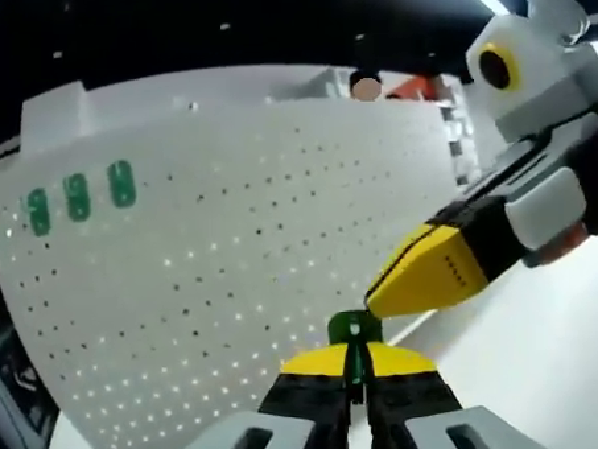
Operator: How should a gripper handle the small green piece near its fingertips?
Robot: Pinch it gently but firmly between the fingertips so it doesn't slip or tip.
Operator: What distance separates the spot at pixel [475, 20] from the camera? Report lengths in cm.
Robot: Roughly 250.8 centimetres
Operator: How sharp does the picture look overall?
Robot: It looks rather soft and slightly blurry, with little fine detail.
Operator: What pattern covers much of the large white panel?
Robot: Rows of small round holes, some looking dark and others bright.
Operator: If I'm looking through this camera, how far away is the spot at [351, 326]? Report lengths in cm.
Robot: Roughly 11.7 centimetres
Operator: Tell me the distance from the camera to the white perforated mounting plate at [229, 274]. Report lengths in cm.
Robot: Roughly 28.4 centimetres
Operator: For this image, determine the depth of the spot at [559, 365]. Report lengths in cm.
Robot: Roughly 18.8 centimetres
